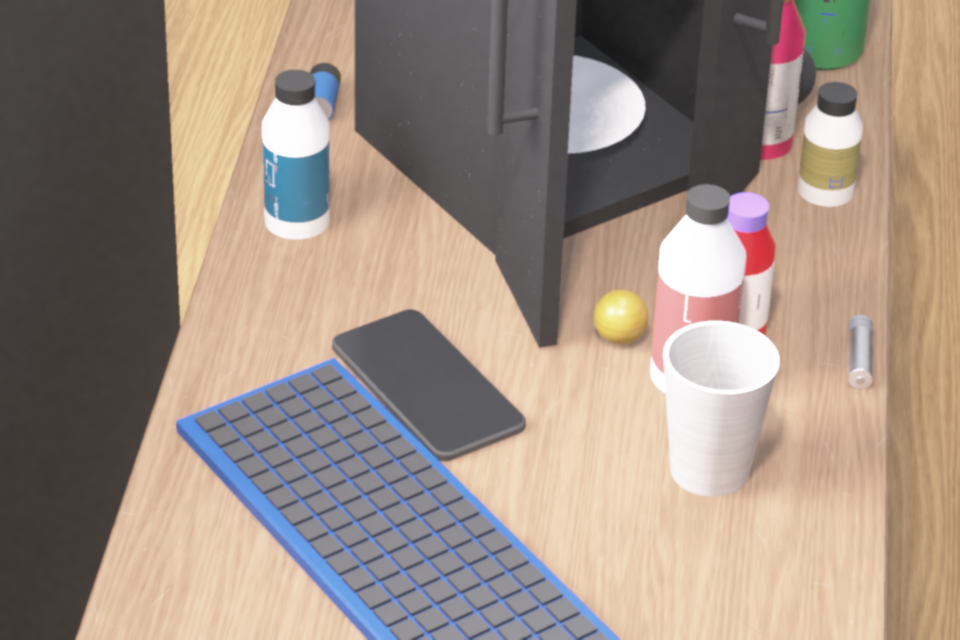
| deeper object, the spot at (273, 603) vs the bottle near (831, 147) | The bottle near (831, 147) |
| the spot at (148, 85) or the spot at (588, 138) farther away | The spot at (148, 85) |
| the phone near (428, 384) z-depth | 6.5 feet |
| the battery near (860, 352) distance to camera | 6.6 feet |
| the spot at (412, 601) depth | 5.9 feet |
